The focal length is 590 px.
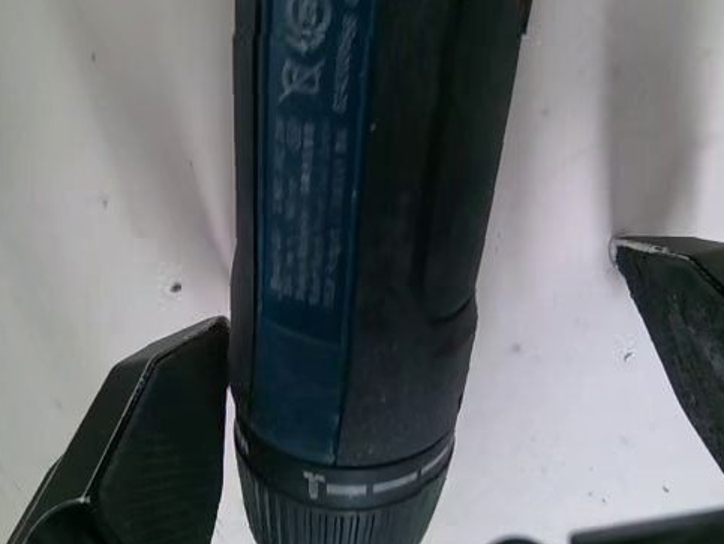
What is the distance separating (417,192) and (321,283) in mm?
16

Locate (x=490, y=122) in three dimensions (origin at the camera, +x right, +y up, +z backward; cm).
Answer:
(1.6, 1.9, -7.2)

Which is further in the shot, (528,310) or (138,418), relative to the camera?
(528,310)

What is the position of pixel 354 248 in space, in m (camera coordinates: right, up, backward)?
(-0.001, 0.003, -0.070)

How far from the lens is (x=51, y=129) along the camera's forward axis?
0.101 metres

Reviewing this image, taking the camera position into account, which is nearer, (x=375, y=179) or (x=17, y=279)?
(x=375, y=179)

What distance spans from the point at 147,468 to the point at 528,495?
0.257 ft

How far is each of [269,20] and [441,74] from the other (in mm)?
20

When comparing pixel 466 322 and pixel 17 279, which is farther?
pixel 17 279

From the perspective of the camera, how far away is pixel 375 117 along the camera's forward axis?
0.064 metres

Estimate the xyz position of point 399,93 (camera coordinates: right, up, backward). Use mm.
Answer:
(4, 20, -64)

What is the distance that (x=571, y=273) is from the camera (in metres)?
0.104

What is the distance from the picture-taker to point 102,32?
3.56 inches

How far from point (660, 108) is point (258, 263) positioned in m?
0.069

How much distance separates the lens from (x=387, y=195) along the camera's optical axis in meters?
0.068

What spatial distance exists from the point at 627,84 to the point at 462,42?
40 mm

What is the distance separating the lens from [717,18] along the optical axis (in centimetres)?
8.6

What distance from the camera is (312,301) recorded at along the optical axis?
7.4 cm

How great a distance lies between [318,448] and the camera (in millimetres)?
85

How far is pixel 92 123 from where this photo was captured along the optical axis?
0.099 metres

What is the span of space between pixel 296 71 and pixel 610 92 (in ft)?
0.182
